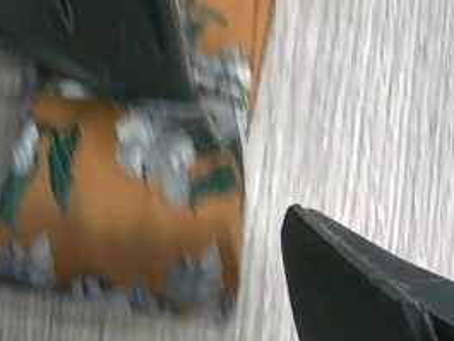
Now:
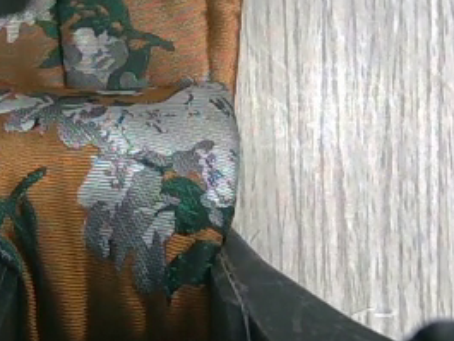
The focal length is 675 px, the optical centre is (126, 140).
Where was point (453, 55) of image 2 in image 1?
[368, 175]
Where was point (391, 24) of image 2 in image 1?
[322, 142]
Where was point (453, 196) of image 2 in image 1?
hidden
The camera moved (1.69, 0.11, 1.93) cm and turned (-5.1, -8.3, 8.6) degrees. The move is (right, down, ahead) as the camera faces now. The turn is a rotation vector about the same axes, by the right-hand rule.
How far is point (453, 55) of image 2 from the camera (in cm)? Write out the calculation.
Same point in image 1: (368, 175)
Lens distortion: small
Corrected for the turn = (368, 175) rotated by (5.1, 8.3, -8.6) degrees = (484, 69)
Parallax in x = 484 - 453 = 31 px
Pixels from centre = 484 - 126 = 358 px
Depth = (focal length * move right - pixels from centre * move ahead) / parallax = (675 * 1.69 - 358 * 1.93) / 31 = (1140.75 - 690.94) / 31 = 449.81 / 31 = 14.5 cm
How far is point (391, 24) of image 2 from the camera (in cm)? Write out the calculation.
Same point in image 1: (322, 142)
Lens distortion: small
Corrected for the turn = (322, 142) rotated by (5.1, 8.3, -8.6) degrees = (428, 41)
Parallax in x = 428 - 391 = 37 px
Pixels from centre = 428 - 126 = 302 px
Depth = (focal length * move right - pixels from centre * move ahead) / parallax = (675 * 1.69 - 302 * 1.93) / 37 = (1140.75 - 582.86) / 37 = 557.89 / 37 = 15.1 cm
